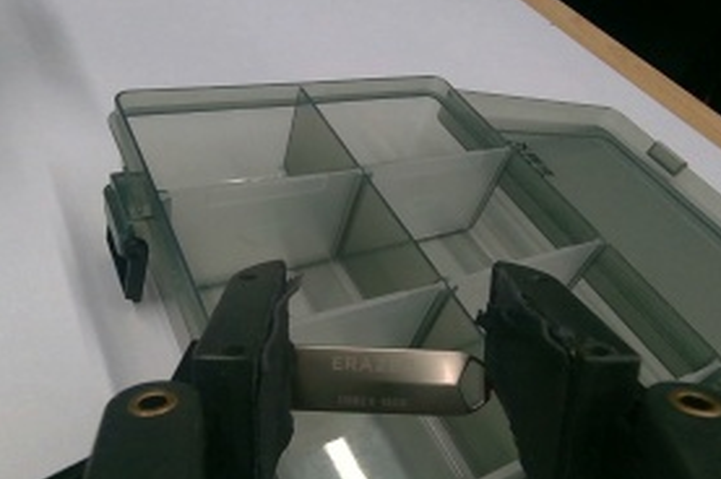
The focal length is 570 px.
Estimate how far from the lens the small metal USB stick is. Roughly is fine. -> approximately 3 inches
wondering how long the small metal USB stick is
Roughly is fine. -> approximately 1 inch
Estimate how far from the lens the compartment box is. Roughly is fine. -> approximately 6 inches
